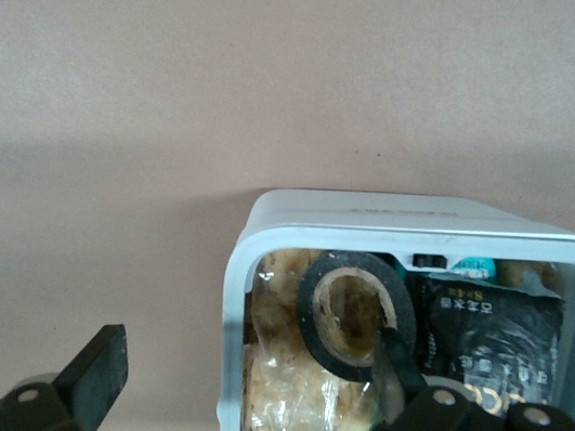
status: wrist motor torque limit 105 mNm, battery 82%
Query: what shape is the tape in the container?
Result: it's a round ring with a hole in the middle.
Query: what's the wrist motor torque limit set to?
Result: the wrist motor torque limit is 105 mNm.
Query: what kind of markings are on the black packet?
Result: it has light-coloured printed characters on it.
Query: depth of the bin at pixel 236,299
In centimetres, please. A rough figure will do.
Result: 15 cm
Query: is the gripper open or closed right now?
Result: it's open, with its two fingers spread apart.
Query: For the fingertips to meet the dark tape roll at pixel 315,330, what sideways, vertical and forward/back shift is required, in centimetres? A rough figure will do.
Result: right 3 cm; up 1 cm; forward 1 cm
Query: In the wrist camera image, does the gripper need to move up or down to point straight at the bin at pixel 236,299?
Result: up
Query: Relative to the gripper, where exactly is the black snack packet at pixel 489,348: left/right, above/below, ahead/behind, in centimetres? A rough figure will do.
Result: right 9 cm; up 0 cm; back 0 cm
